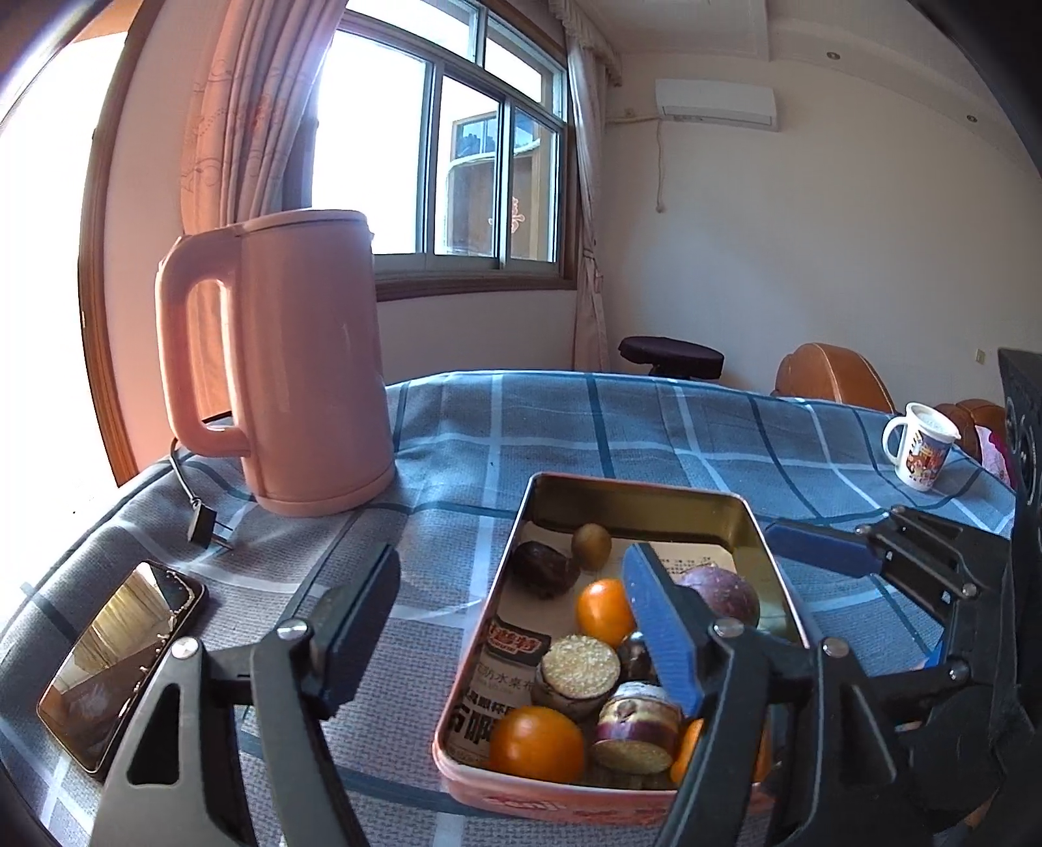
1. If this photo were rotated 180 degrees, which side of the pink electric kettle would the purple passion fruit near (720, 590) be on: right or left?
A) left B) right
A)
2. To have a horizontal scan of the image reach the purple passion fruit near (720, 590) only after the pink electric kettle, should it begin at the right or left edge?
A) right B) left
B)
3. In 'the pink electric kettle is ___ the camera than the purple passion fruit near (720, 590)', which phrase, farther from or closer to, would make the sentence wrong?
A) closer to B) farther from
A)
